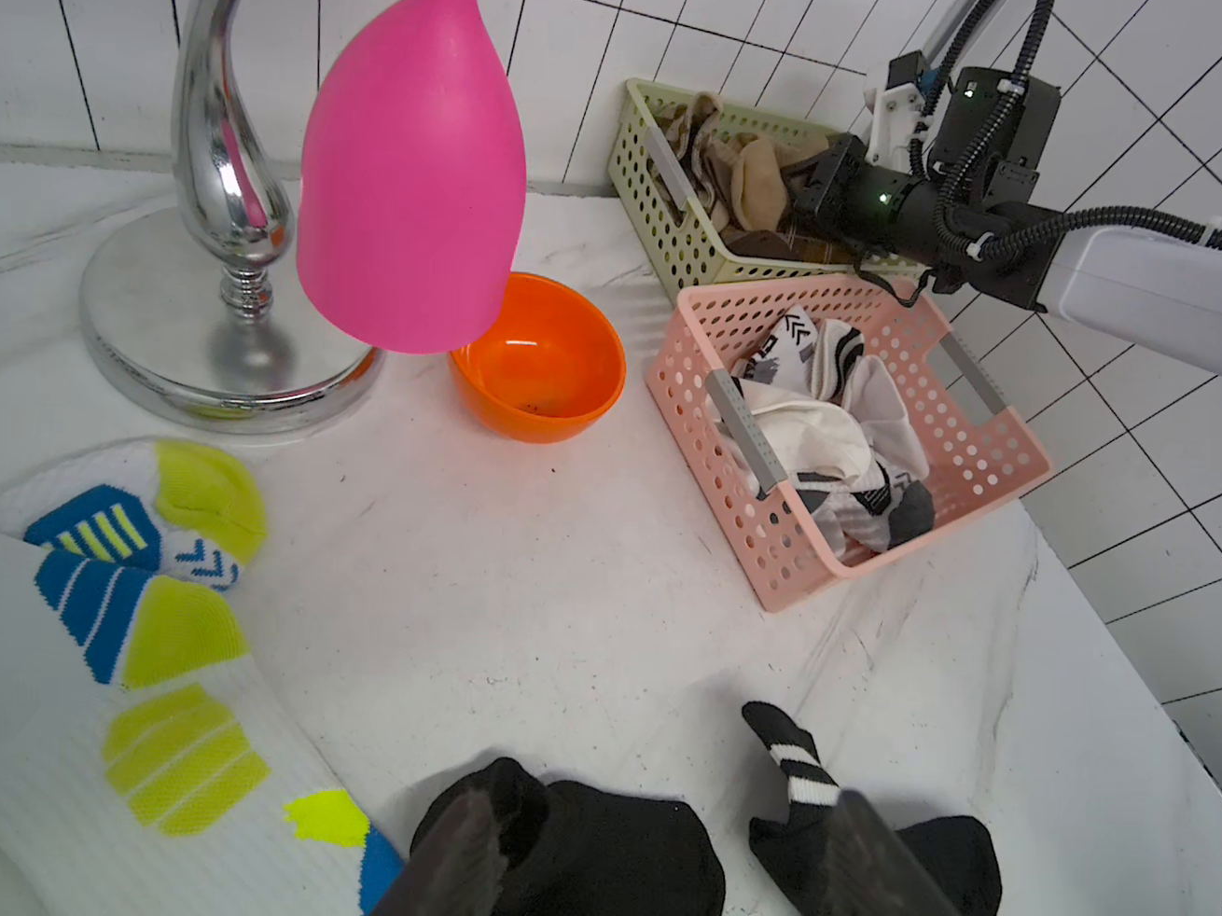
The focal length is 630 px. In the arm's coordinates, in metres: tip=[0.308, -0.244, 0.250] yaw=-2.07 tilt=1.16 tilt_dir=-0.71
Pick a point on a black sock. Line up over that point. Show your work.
Black sock: at (616, 870)
Going straight down, the gripper lands at: (404, 912)
Offset right in the image: about 0.090 m
Offset up in the image: about 0.016 m
Image right, in the arm's axes = (cos(yaw), sin(yaw)) = (cos(-2.07), sin(-2.07)) = (-0.479, -0.878)
Image up, in the arm's axes = (-sin(yaw), cos(yaw)) = (0.878, -0.479)
Move = offset right * image right + offset up * image up = 0.090 * (-0.479, -0.878) + 0.016 * (0.878, -0.479) = (-0.029, -0.087) m
New position = tip + move = (0.308, -0.244) + (-0.029, -0.087) = (0.279, -0.331) m
Length of the move = sqrt((-0.029)^2 + (-0.087)^2) = 0.092 m
Already lined up (within 0.02 m)? 0.092 >= 0.02, so no
